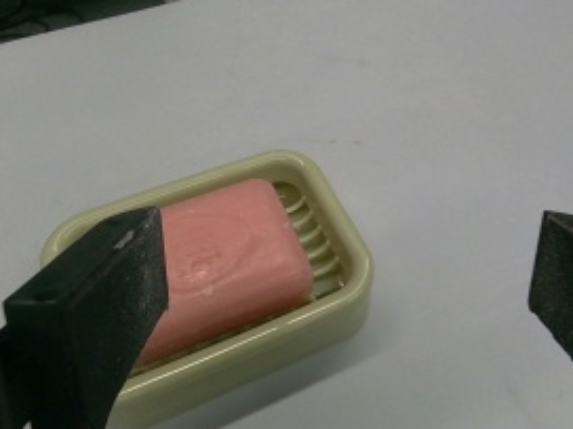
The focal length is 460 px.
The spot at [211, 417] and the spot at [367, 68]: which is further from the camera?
the spot at [367, 68]
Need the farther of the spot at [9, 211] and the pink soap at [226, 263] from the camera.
the spot at [9, 211]
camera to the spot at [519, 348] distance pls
19.1 cm
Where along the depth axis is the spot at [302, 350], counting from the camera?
18.3 cm
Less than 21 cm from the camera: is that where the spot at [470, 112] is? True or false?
false
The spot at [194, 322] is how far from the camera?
16.2 cm
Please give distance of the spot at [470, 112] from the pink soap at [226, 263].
18.4 cm
